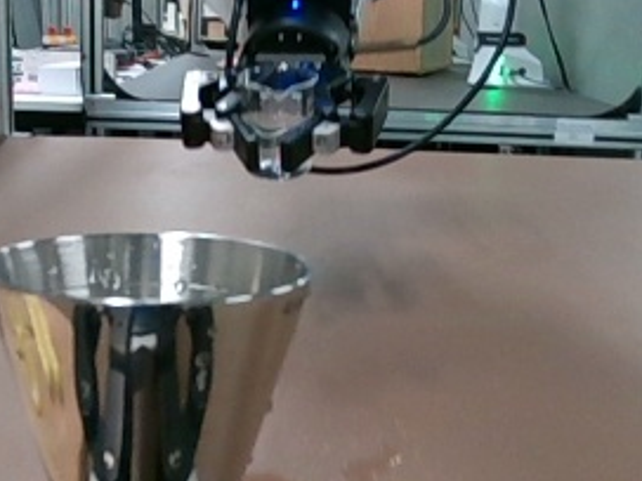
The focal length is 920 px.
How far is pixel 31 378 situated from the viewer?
108 mm

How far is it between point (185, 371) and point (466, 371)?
1.449 feet

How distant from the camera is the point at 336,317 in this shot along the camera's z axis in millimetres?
612

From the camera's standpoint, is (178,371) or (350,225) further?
(350,225)

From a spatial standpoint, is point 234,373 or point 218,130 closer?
point 234,373

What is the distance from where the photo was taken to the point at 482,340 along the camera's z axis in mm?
584

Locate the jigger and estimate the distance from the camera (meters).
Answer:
(142, 361), 0.103 meters

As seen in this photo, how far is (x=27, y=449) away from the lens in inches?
15.76

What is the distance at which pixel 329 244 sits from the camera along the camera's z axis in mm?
807

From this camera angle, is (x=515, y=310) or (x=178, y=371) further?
(x=515, y=310)

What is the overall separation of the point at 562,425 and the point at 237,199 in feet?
1.849

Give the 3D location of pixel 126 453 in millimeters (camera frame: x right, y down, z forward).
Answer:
(-23, 26, 107)

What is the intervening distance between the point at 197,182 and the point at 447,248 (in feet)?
1.181

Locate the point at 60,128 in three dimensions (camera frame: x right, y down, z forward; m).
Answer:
(-0.571, -0.245, 1.955)

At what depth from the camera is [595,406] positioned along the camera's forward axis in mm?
496

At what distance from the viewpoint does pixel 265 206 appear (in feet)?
3.085

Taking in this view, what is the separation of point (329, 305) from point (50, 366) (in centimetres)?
53.1

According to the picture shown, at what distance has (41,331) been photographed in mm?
104
